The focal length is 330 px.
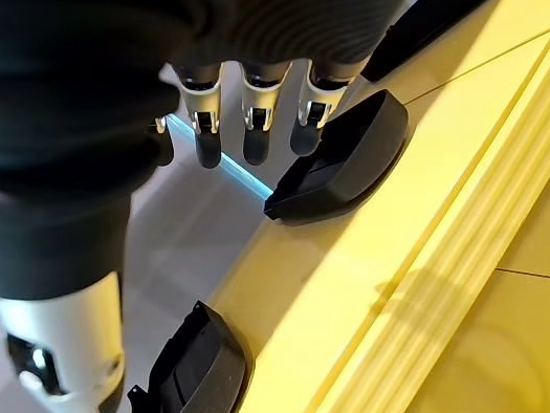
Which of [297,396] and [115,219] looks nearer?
[115,219]

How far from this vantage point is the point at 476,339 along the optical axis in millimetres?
193

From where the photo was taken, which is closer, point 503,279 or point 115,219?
point 115,219

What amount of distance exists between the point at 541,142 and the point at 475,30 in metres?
0.210

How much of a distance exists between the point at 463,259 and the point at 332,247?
0.369 ft

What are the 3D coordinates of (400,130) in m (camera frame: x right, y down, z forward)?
(0.107, -0.065, 0.301)

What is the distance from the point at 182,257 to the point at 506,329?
810 millimetres

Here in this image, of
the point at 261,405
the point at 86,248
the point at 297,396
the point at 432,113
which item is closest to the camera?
the point at 86,248

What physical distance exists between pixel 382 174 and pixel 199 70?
0.697ft

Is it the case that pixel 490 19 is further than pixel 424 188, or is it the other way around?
pixel 490 19

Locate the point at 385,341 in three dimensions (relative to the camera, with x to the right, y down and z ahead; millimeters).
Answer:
(59, 74, 186)

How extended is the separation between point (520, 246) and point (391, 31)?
429 millimetres

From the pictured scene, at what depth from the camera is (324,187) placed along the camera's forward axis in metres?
0.303

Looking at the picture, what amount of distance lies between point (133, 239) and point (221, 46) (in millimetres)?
878

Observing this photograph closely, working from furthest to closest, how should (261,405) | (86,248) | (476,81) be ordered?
(476,81) → (261,405) → (86,248)

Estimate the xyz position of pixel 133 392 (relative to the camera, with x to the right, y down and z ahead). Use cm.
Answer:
(-15.8, 20.9, 35.3)

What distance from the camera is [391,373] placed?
0.186 metres

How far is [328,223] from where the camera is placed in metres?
0.346

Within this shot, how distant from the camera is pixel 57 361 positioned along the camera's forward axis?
65 millimetres

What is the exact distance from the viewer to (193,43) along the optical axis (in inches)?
2.63

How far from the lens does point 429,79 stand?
0.387m

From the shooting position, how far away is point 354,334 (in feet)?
0.638

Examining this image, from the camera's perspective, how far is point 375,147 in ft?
0.948
